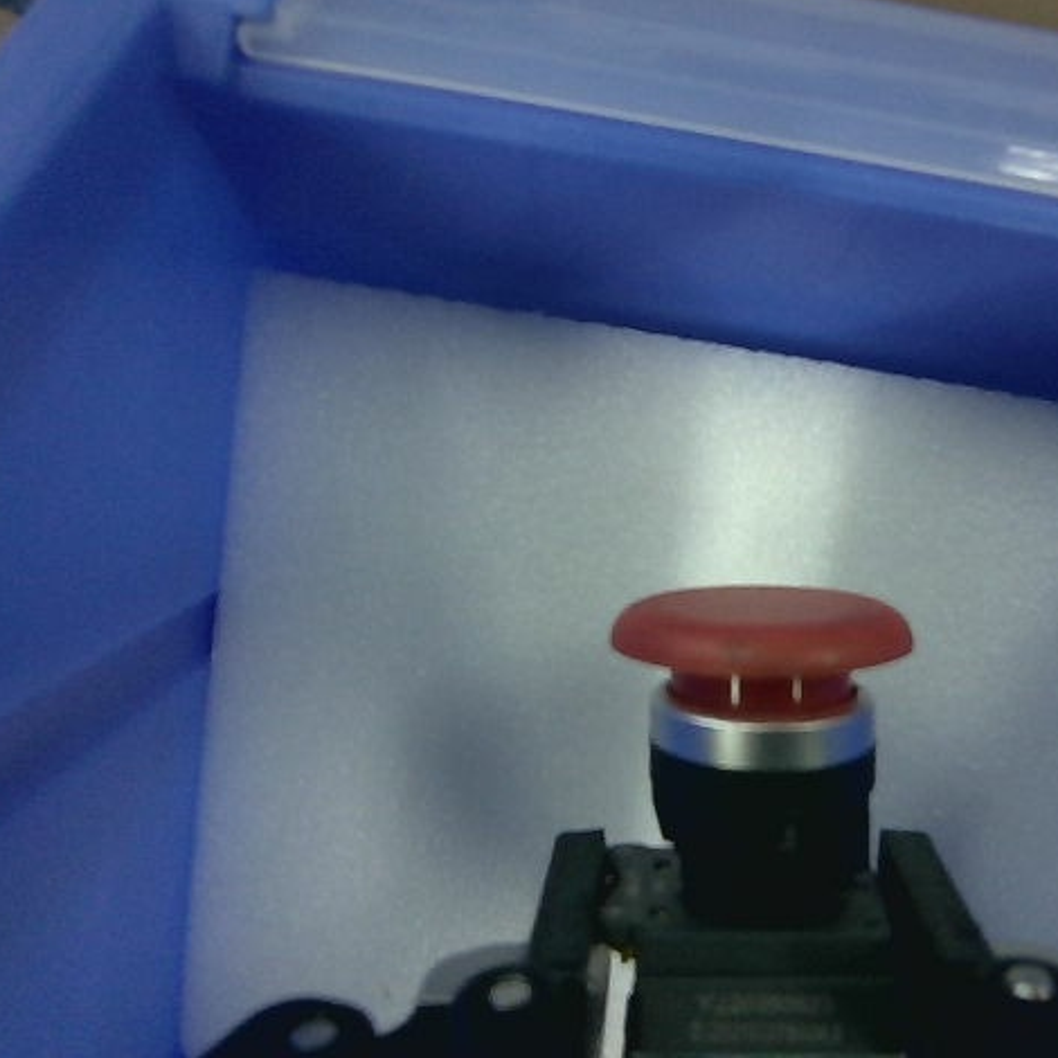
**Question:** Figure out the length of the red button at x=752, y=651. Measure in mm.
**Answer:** 39 mm

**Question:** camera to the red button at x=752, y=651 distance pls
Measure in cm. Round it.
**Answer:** 14 cm

